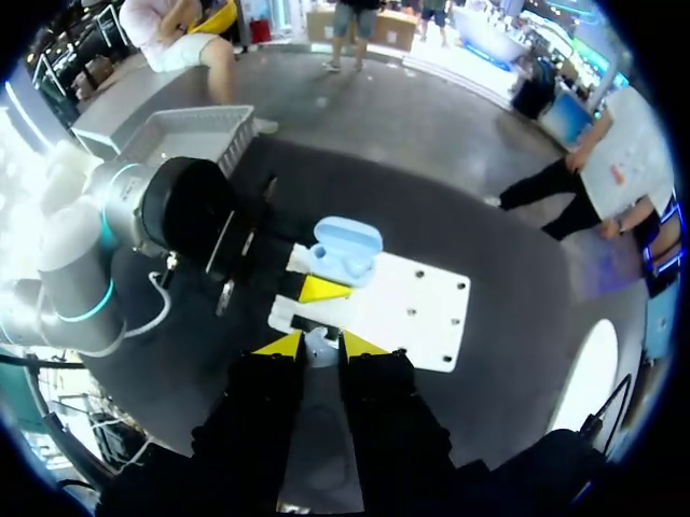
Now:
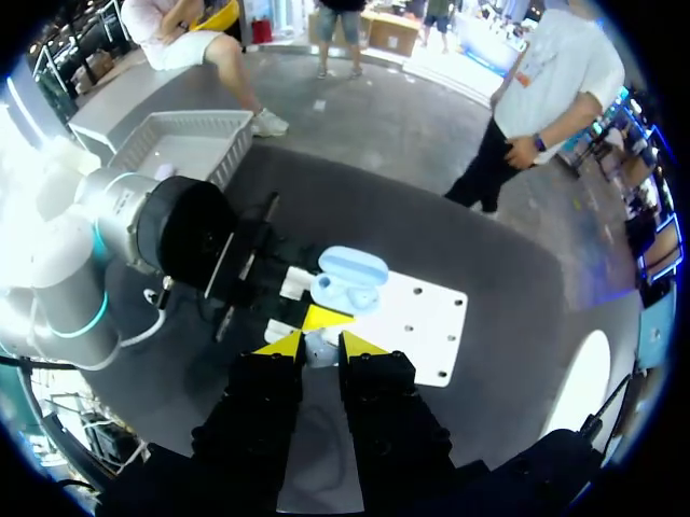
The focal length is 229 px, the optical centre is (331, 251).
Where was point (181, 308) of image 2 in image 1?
[187, 296]
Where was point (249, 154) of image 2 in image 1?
[251, 146]
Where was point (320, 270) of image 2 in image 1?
[316, 241]
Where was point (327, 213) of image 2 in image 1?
[328, 200]
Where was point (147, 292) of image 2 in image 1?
[152, 274]
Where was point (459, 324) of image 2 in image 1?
[463, 308]
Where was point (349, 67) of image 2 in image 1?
[351, 63]
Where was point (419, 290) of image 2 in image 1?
[421, 273]
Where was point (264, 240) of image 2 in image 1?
[263, 217]
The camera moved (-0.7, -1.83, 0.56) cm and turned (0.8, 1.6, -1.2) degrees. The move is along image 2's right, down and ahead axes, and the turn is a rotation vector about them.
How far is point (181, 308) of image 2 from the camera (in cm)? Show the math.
Match in image 1: (187, 296)
Lens distortion: too large to triangulate
Estimated depth: about 30.5 cm
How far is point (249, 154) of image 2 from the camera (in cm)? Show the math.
Match in image 1: (251, 146)
Lens distortion: too large to triangulate
Estimated depth: about 41.0 cm
